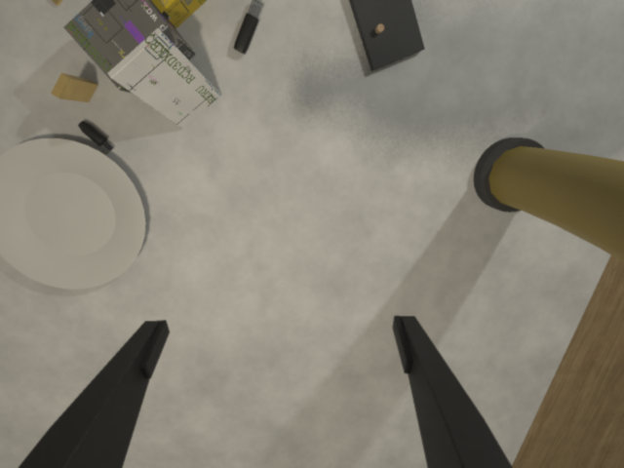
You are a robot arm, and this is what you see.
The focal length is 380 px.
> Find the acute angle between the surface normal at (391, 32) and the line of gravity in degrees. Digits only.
0
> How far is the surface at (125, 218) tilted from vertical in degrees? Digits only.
69
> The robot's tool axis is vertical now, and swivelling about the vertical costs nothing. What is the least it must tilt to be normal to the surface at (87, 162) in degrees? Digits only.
18
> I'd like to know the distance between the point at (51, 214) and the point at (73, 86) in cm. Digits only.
15.6
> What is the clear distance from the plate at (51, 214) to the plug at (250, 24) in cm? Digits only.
17.7
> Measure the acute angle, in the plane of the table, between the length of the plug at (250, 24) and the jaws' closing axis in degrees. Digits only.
64
